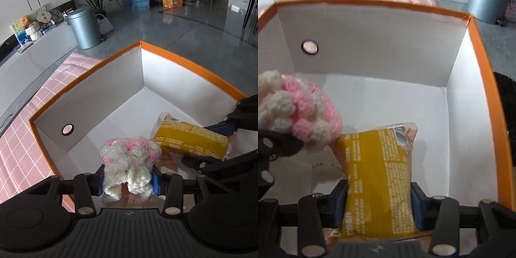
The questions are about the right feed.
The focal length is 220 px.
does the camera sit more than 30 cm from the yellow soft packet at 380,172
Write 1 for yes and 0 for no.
0
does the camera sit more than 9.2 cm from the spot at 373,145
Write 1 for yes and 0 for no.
1
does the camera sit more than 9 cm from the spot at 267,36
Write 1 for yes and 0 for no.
1
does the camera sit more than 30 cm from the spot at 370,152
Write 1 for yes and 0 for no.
0
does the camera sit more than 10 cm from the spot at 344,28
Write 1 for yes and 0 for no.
1
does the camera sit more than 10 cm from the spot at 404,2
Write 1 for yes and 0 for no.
1
